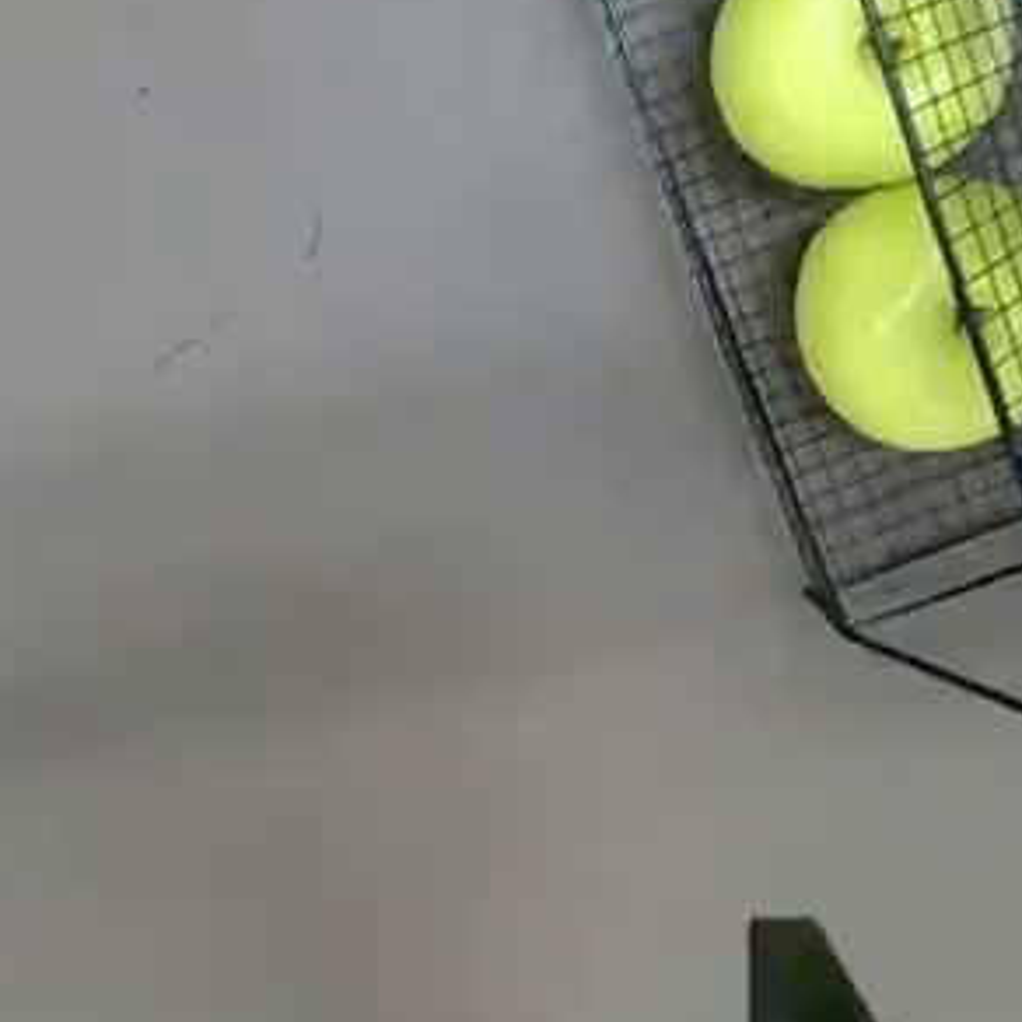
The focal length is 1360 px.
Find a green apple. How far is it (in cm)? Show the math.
Position in the image: (803, 92)
Edges: (715, 38), (1013, 38)
Size in pixels = 1013 - 715 = 298 px
Actual size: about 10.6 cm
Distance from the camera = focal length * actual size / size in pixels = 1360 * 10.6 / 298 = 48.4 cm
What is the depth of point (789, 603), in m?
0.619
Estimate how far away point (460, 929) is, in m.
0.648
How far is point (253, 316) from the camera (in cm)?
60.3
